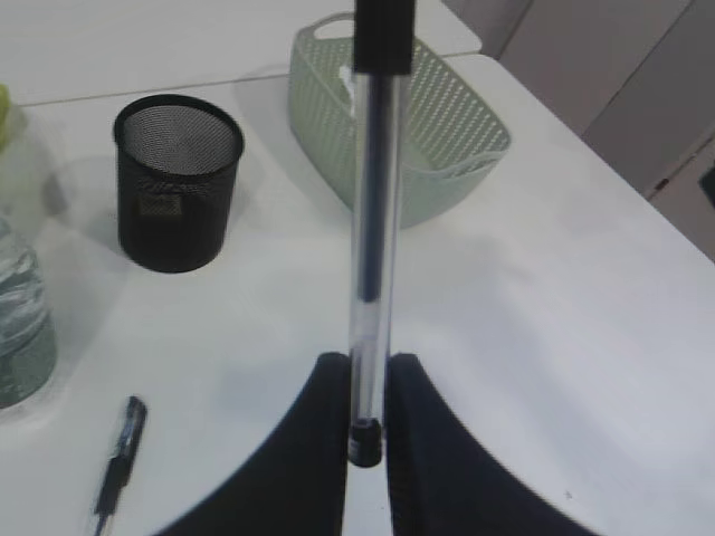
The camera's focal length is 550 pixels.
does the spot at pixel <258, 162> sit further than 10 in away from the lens yes
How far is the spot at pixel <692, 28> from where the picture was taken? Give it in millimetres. 1645 mm
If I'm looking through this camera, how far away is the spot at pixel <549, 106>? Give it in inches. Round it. 80 in
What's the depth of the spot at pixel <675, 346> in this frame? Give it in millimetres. 530 mm
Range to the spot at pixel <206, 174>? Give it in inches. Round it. 14 in
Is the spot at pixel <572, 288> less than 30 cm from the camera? no
